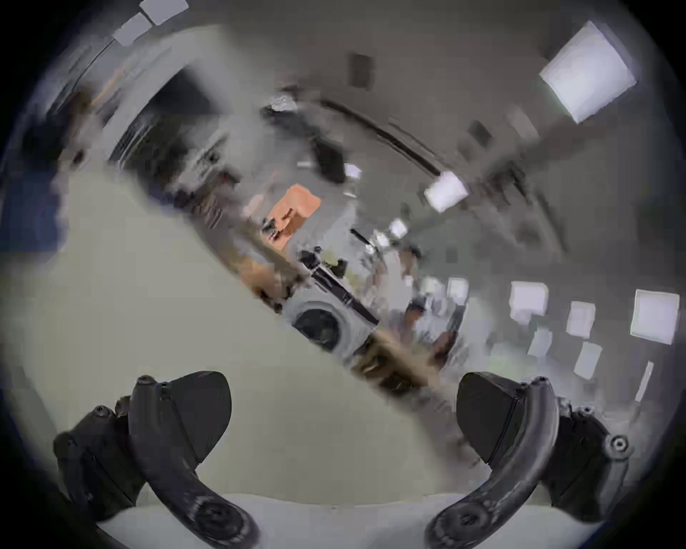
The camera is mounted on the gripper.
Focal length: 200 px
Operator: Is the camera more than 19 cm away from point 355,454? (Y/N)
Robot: Y.
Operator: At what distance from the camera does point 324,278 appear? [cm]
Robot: Roughly 135.6 cm.
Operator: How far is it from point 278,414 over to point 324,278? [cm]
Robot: Roughly 103.8 cm.
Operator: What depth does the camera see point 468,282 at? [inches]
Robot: Roughly 235.2 in.
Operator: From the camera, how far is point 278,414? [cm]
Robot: Roughly 35.4 cm.
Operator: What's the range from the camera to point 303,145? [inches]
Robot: Roughly 214.5 in.
